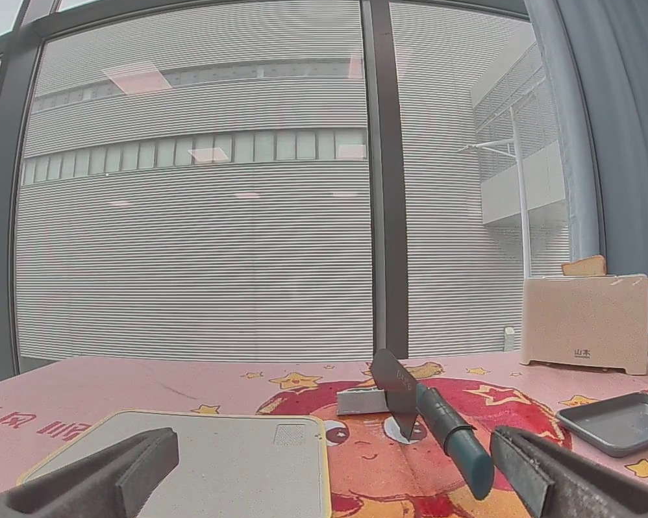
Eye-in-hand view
Does the spot at <213, 102> appear deeper in the image than the cutting board located at <219, 474>? Format: JSON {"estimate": true}
What's the distance from my viewpoint to the spot at <163, 407> in meters? Format: JSON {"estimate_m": 0.40}
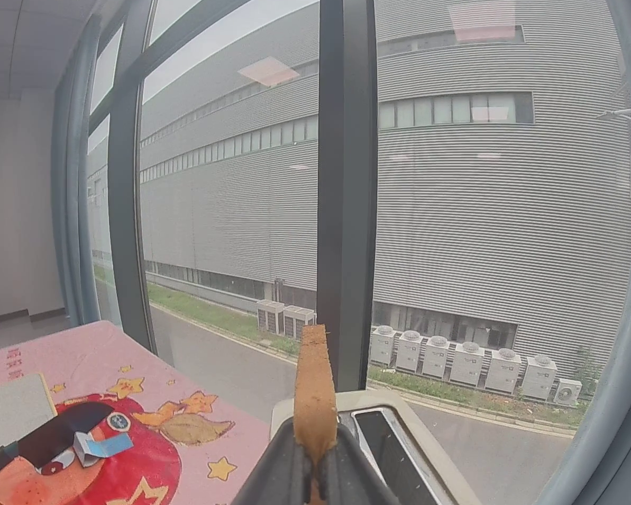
Does the spot at <149, 135> appear deeper in the image than the spot at <203, 255>? Format: JSON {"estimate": true}
What's the distance from my viewpoint to the spot at <161, 182> in meters? Format: JSON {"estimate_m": 1.34}
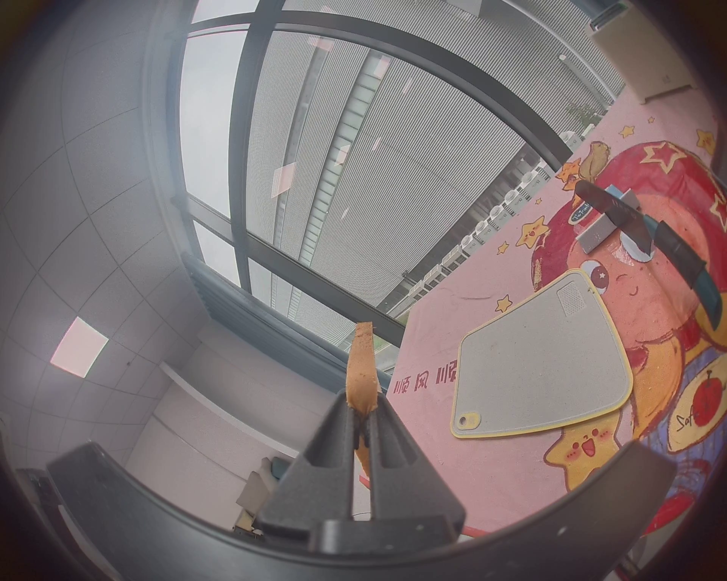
Does the spot at <403, 145> appear deeper in the image than the spot at <205, 295>? Format: JSON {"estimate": false}
What's the distance from my viewpoint to the spot at <496, 337> in meters? Format: JSON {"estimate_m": 0.28}
